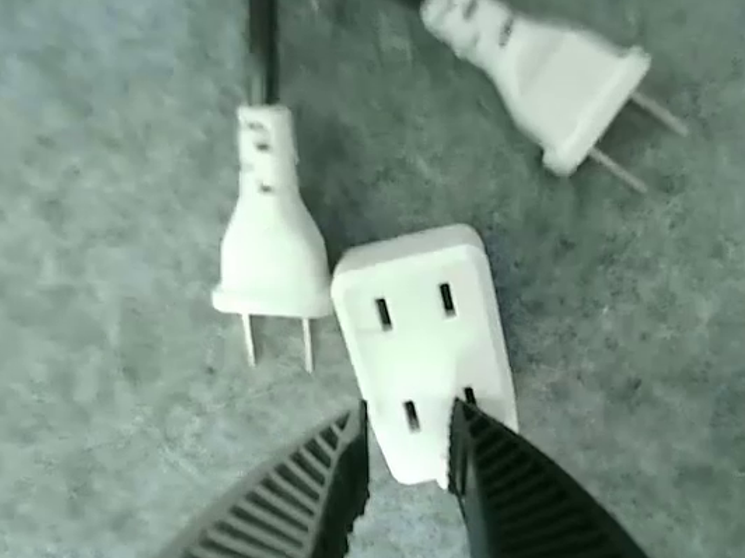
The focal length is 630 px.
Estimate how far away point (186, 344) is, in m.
0.139
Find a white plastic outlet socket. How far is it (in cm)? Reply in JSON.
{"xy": [412, 297], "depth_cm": 12.2}
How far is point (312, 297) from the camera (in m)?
0.125
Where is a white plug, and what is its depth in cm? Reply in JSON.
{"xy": [276, 276], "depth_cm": 12.0}
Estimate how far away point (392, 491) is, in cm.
15.1
